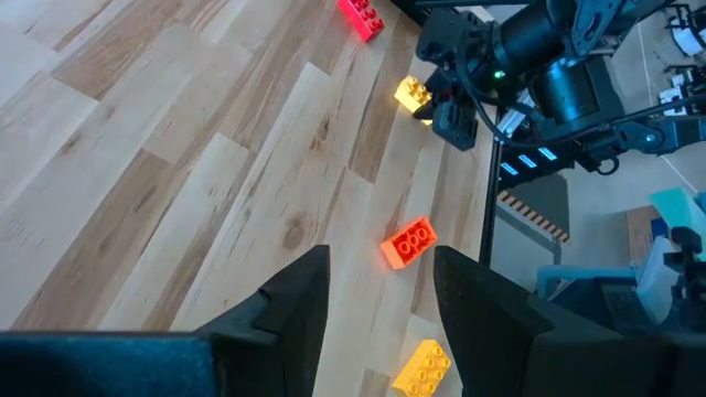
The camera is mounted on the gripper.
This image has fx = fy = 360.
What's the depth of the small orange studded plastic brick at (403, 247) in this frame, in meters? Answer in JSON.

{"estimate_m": 0.393}

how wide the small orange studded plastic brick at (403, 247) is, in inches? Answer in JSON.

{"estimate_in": 1.3}

